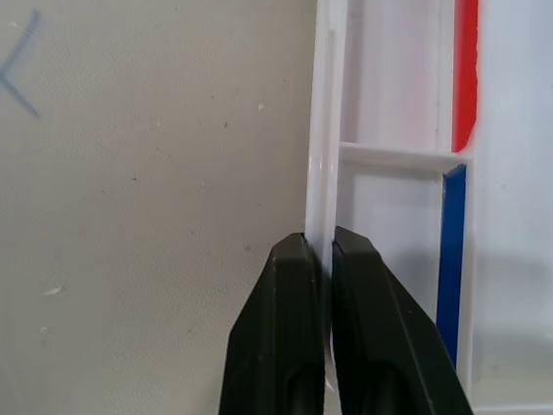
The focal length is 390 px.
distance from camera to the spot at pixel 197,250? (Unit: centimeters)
11.1 centimeters

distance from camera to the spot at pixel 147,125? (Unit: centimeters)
11.3 centimeters

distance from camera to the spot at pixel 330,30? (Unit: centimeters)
9.9 centimeters

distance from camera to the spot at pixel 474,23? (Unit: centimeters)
11.7 centimeters

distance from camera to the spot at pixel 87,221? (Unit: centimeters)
11.0 centimeters

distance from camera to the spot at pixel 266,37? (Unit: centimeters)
11.8 centimeters

